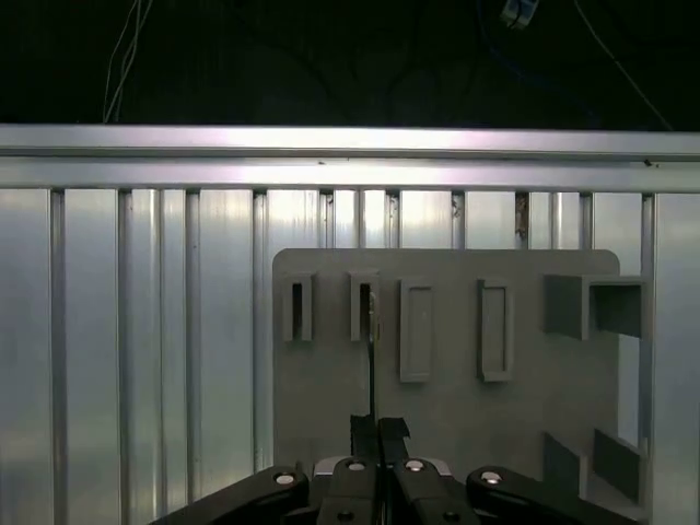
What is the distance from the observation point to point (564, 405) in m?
0.26

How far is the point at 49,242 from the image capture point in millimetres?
254

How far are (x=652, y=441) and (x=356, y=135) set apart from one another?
264 millimetres

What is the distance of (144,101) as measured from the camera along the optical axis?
105.2 cm

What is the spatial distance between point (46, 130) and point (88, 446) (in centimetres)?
18.9

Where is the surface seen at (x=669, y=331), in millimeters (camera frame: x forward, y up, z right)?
(267, -39, 201)

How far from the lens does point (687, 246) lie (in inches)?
10.53

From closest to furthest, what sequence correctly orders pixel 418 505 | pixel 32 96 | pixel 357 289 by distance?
pixel 418 505 < pixel 357 289 < pixel 32 96

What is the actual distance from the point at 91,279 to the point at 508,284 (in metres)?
0.24

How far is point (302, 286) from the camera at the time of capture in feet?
0.75

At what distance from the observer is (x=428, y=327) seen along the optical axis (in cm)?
24.5

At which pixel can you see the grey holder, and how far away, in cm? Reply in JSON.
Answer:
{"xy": [459, 432], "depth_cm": 25.6}

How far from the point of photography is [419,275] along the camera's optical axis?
253mm

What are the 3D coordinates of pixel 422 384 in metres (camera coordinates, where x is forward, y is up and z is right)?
(0.254, -0.068, 0.044)

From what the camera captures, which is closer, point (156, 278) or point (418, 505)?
point (418, 505)

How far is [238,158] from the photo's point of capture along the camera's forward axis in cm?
26.0

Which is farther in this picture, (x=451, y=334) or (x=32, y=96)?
(x=32, y=96)

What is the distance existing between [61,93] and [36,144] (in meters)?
1.01
